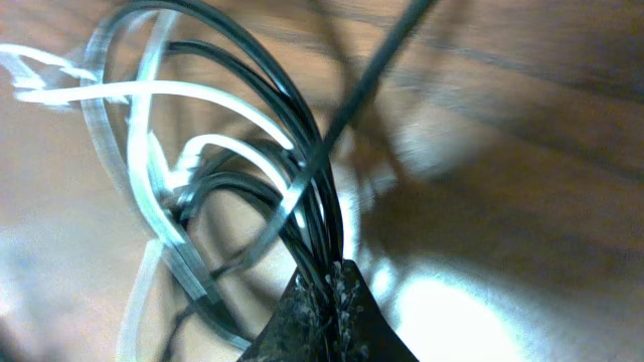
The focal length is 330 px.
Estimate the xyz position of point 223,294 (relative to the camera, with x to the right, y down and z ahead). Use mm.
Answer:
(-46, 55, 156)

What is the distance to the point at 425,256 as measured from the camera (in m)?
0.098

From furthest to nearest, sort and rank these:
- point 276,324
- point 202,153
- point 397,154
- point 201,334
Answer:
1. point 201,334
2. point 202,153
3. point 397,154
4. point 276,324

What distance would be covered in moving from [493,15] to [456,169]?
3.8cm

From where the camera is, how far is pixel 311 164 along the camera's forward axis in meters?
0.105

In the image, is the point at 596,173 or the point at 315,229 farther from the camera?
the point at 315,229

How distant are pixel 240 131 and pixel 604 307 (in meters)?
0.120

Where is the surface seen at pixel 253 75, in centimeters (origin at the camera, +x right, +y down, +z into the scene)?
(-2.3, -3.6, 11.5)

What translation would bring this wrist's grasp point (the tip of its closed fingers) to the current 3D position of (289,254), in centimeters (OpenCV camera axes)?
(-1.1, -0.6, 3.2)

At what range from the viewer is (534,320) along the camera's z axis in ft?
0.281

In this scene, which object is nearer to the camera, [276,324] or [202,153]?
[276,324]

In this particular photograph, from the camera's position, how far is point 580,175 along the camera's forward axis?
0.244 ft

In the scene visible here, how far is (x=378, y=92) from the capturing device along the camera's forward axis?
96 millimetres

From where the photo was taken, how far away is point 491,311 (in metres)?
0.091

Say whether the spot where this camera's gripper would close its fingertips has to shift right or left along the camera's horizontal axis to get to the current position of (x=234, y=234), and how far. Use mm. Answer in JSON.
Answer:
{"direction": "left", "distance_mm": 36}

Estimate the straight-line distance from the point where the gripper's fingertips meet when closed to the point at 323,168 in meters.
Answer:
0.040

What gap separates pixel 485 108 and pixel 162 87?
133 mm

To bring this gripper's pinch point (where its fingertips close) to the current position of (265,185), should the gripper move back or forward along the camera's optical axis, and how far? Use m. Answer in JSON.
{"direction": "forward", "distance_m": 0.027}

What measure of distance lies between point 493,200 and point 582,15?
0.147ft

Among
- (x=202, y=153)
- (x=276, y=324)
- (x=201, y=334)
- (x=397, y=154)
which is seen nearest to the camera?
(x=276, y=324)

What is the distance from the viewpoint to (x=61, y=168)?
0.753 ft

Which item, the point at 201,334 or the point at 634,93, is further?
the point at 201,334

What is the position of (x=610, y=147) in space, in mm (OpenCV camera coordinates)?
(64, -7, 71)

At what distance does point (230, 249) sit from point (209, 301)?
0.038 meters

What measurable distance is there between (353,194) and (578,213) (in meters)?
0.059

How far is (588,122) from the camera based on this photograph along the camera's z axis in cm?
7.2

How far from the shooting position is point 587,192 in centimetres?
7.4
